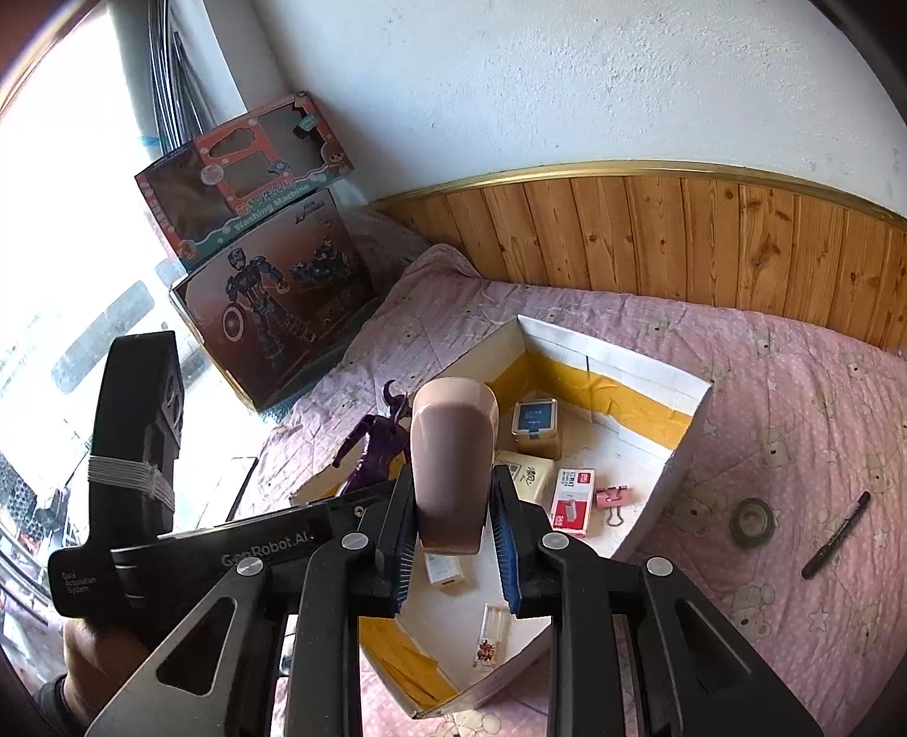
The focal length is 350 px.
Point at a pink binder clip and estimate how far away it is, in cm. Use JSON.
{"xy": [614, 501], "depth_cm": 29.4}
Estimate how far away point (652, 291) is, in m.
0.509
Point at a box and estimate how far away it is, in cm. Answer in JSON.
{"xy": [680, 447], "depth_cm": 19.5}
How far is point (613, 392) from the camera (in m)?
0.318
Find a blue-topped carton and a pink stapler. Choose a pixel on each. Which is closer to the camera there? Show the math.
Blue-topped carton: pixel (536, 426), depth ≈ 34.2 cm
Pink stapler: pixel (450, 464), depth ≈ 9.4 cm
Compare the depths: 9.4 < 34.2
Closer to the camera: pink stapler
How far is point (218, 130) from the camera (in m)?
0.478
